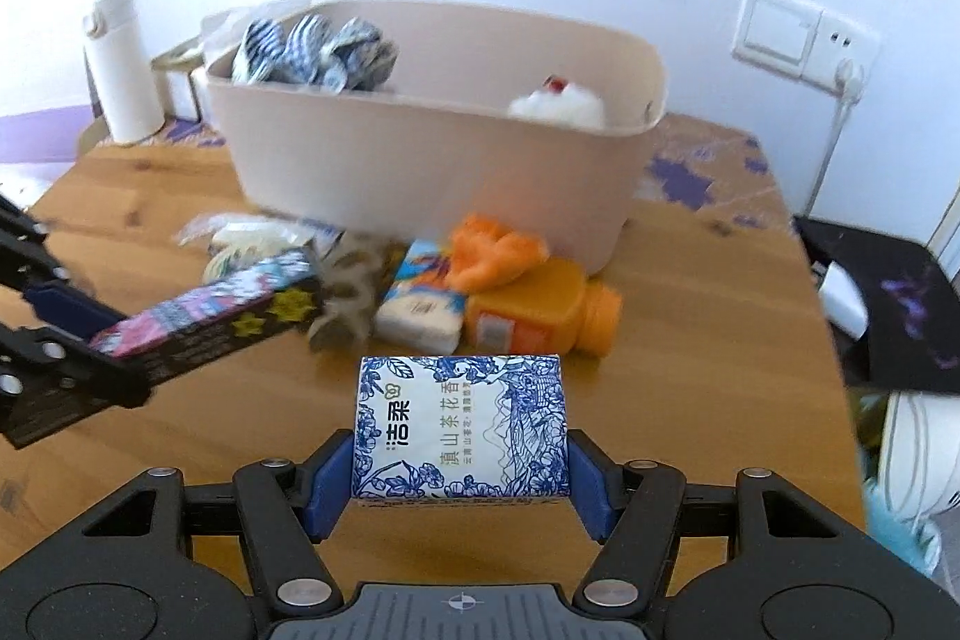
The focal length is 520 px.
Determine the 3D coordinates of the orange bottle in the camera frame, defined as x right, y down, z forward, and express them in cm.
[4.4, 0.1, 25.7]
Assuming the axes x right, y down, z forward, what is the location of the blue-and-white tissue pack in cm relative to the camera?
[-0.5, 2.7, 11.6]
